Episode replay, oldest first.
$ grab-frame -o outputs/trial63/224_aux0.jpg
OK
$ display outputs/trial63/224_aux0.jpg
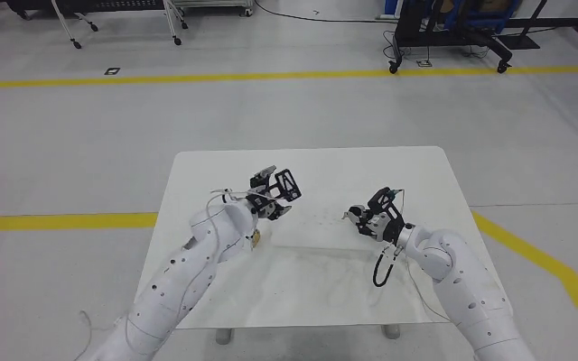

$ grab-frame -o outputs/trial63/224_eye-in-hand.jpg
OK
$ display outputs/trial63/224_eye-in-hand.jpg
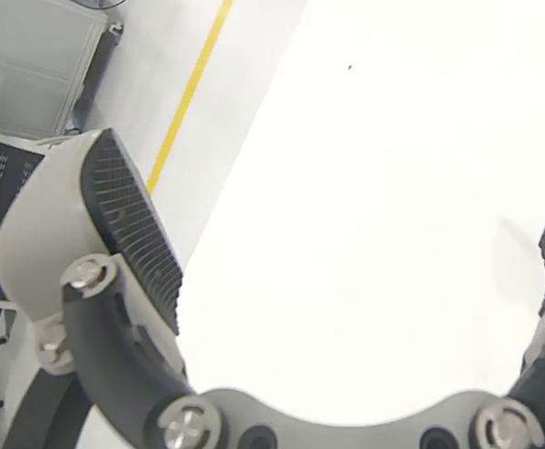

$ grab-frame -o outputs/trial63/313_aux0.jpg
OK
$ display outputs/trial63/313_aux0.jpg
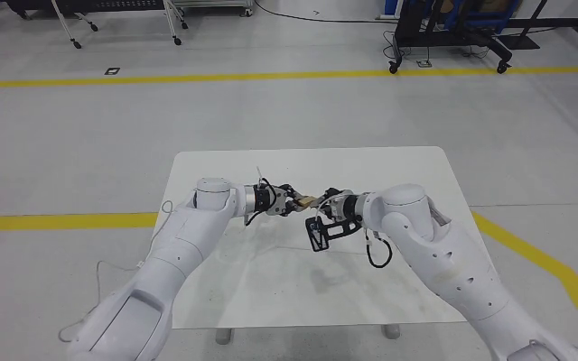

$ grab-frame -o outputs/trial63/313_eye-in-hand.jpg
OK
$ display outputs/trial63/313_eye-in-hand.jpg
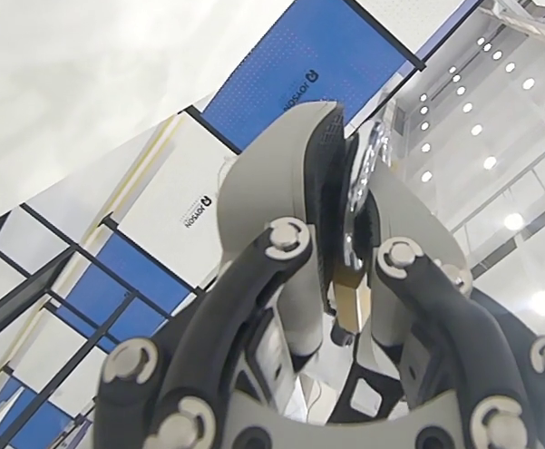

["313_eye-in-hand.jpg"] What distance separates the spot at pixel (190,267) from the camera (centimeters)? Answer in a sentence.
It's roughly 454.5 centimeters from the lens.
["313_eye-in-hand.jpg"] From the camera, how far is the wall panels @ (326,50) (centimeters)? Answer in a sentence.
It's roughly 291.8 centimeters from the lens.
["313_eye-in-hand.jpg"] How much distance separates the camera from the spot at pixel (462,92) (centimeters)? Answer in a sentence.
The spot at pixel (462,92) sits about 849.3 centimeters away.
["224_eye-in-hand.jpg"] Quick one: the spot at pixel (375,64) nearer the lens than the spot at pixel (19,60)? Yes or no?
yes
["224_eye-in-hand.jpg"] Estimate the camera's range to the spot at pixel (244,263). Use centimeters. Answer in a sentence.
The depth is 43.2 centimeters.
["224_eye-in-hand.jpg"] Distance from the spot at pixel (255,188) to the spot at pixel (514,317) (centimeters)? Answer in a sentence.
The distance is about 26.0 centimeters.
